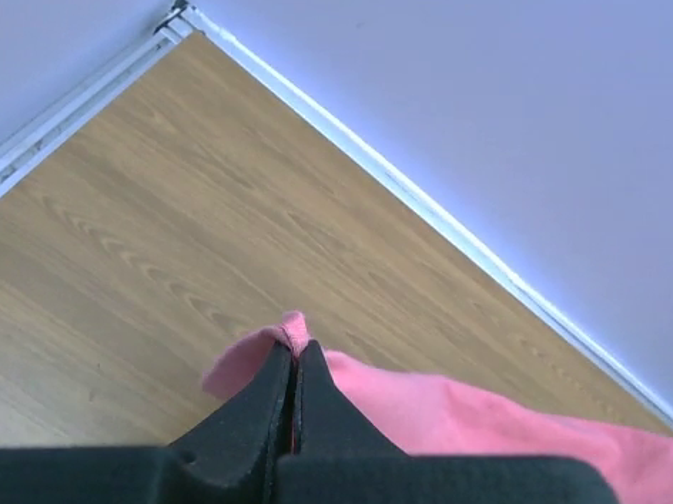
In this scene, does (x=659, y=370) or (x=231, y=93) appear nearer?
(x=231, y=93)

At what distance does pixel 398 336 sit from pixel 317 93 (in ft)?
1.129

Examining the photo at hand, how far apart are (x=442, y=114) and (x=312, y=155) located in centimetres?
17.2

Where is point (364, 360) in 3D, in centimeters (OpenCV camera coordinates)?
(3.2, 12.5, 63.5)

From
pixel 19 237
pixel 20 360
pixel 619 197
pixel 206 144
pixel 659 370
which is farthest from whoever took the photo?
pixel 659 370

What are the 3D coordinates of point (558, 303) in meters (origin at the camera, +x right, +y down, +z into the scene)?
(0.339, 0.080, 0.858)

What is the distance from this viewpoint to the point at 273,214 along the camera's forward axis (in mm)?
655

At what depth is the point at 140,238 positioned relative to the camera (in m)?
0.553

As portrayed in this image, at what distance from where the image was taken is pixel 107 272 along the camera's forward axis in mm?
520

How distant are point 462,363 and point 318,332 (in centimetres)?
21.3

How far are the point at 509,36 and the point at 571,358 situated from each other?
1.574 ft

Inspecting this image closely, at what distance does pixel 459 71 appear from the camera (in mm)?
669

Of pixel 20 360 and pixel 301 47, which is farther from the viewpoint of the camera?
pixel 301 47

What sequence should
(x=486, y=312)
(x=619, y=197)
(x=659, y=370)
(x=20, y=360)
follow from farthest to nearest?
1. (x=659, y=370)
2. (x=486, y=312)
3. (x=619, y=197)
4. (x=20, y=360)

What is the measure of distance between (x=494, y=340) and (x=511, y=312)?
66mm

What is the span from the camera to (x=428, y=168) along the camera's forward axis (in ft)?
2.564

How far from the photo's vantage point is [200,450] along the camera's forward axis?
0.246ft

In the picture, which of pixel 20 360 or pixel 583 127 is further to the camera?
pixel 583 127

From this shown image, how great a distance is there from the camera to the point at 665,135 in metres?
0.626

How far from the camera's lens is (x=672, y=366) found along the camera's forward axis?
0.858 metres

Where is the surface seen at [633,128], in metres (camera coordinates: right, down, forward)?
(0.330, -0.136, 0.634)

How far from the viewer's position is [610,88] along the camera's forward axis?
0.616 m

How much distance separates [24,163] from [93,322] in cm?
17.8
